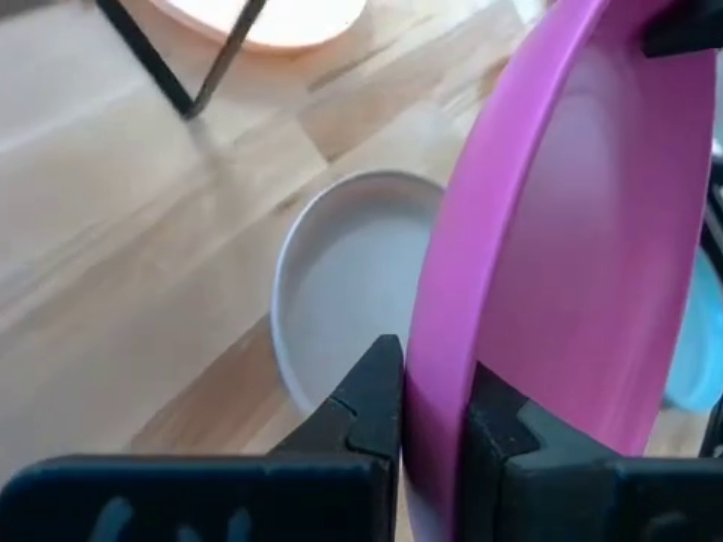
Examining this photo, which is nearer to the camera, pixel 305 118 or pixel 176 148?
pixel 176 148

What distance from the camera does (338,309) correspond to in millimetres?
299

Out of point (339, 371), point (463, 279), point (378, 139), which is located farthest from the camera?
point (378, 139)

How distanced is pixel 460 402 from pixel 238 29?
18.6cm

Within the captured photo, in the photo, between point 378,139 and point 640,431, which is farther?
point 378,139

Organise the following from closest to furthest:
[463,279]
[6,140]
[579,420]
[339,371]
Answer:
[463,279] → [579,420] → [6,140] → [339,371]

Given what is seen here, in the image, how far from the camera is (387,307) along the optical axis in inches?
12.58

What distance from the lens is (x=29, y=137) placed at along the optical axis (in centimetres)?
23.2

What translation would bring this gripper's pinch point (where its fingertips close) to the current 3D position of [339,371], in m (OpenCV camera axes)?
(-0.026, 0.040, 0.183)

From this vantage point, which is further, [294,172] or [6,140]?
[294,172]

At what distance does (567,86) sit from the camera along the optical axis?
5.24 inches

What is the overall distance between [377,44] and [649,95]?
0.789ft

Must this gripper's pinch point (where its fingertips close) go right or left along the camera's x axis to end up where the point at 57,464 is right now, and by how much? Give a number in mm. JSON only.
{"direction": "left", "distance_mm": 35}

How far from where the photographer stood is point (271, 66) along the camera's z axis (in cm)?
30.8

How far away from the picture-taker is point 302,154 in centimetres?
30.9

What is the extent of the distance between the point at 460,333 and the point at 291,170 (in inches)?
9.68

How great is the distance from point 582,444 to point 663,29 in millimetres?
139

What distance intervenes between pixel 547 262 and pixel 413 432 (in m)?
0.09

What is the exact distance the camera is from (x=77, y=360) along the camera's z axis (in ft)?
0.74

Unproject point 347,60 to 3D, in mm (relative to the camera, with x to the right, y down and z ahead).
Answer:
(-10, -146, 341)

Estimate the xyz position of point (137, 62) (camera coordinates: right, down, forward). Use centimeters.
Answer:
(-12.0, -11.2, 26.5)

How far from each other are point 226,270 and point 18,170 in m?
0.10

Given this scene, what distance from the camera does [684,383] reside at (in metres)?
0.49

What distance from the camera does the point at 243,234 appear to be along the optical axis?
27.8 centimetres

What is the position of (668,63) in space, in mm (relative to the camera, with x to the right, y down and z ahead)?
(102, -69, 159)

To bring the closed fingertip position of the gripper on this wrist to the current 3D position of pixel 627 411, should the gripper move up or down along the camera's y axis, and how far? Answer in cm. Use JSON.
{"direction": "down", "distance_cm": 3.7}

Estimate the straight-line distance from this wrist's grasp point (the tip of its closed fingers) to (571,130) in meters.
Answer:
0.09
